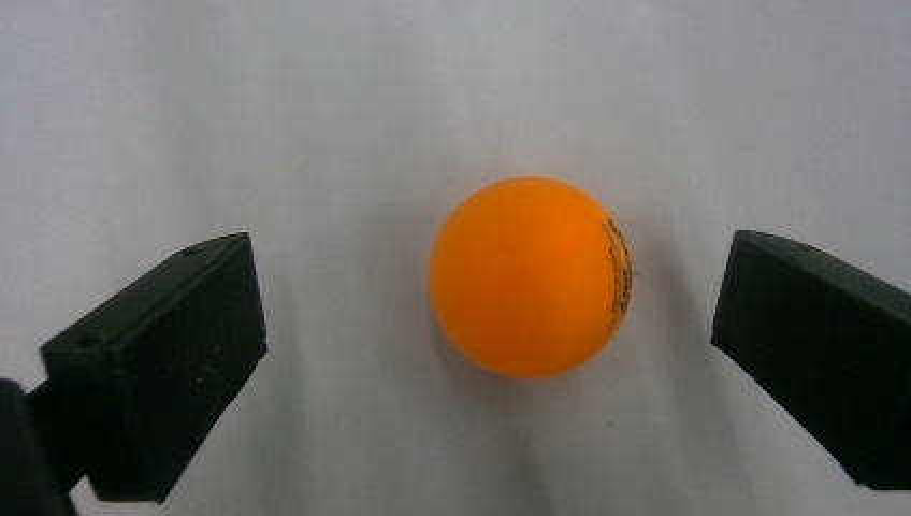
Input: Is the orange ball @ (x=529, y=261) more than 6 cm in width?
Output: No
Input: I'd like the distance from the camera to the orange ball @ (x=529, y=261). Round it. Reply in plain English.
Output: It's roughly 8 cm from the lens.
